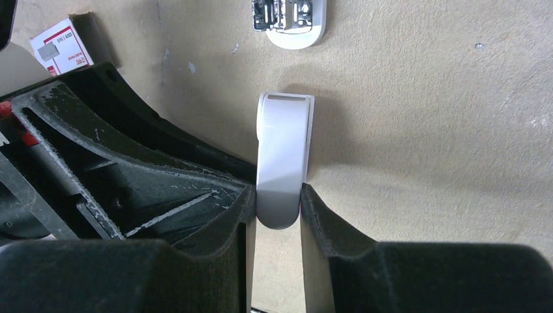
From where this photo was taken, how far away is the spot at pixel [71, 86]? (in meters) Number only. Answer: 0.146
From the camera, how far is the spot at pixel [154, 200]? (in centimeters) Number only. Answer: 15.0
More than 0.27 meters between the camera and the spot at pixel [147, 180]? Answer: no
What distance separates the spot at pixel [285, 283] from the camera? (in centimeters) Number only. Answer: 23.9
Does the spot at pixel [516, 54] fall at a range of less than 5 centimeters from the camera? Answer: no
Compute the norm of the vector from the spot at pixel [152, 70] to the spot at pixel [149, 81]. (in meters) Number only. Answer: 0.010
